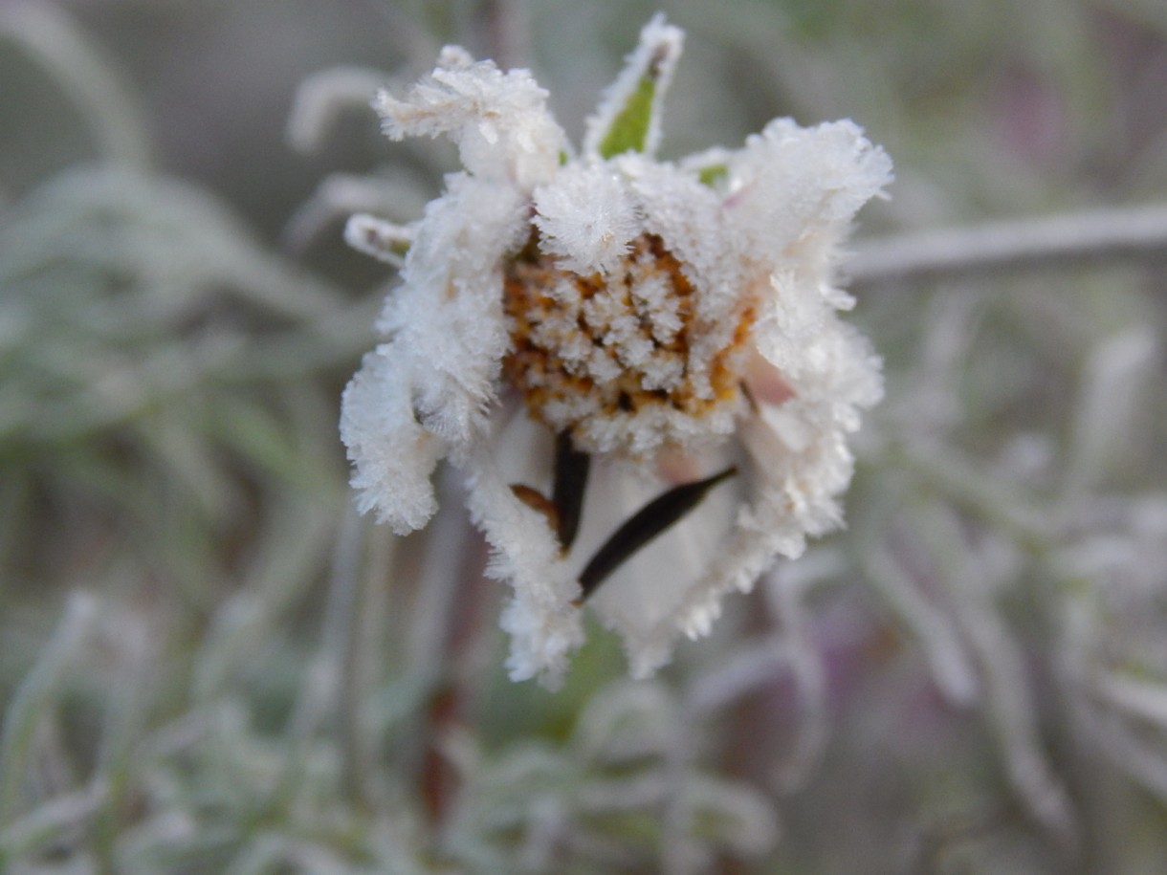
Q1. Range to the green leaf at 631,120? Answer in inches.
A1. 3.8 inches

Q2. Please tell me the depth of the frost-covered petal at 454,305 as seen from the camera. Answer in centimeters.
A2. 8.7 centimeters

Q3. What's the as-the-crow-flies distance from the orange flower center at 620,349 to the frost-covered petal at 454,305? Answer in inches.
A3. 0.3 inches

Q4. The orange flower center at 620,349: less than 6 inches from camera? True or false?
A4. True

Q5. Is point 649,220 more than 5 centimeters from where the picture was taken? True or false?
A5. True

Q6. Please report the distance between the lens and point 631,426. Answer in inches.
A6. 3.6 inches

